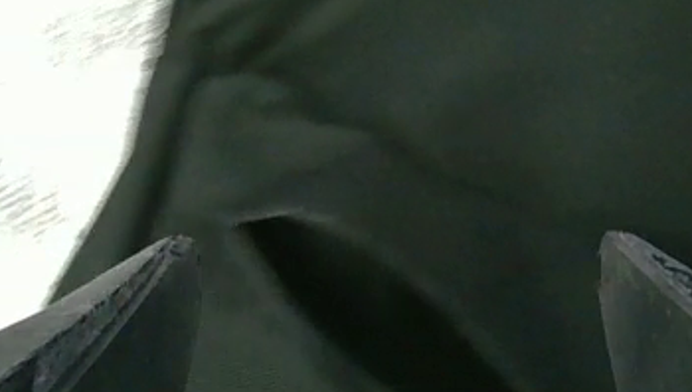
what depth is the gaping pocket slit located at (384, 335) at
21.7 cm.
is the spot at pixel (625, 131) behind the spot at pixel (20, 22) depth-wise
No.
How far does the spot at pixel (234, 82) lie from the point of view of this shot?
28.0 cm.
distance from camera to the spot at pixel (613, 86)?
25.0 cm.
